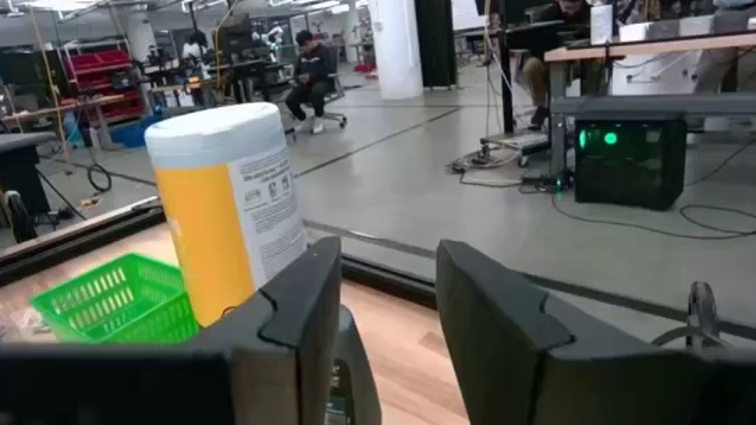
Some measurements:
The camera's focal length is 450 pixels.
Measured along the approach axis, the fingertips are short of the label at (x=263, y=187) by twenty-two centimetres.
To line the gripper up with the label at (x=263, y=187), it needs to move seven centimetres left.
